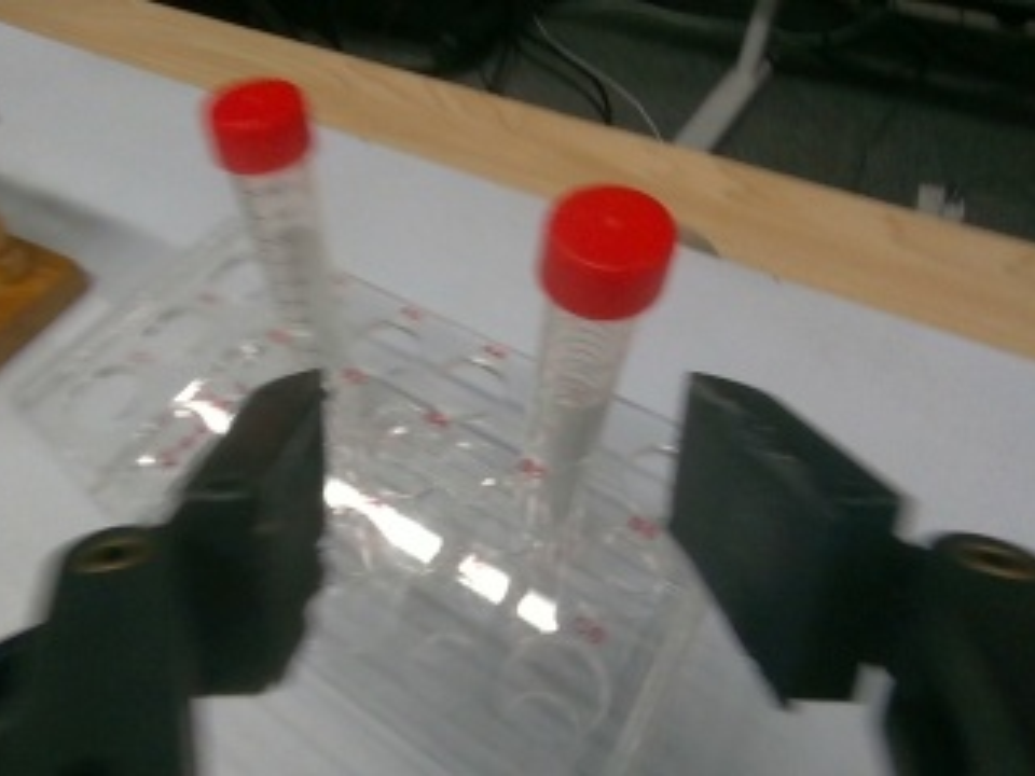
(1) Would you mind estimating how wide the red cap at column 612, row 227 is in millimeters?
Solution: 18mm
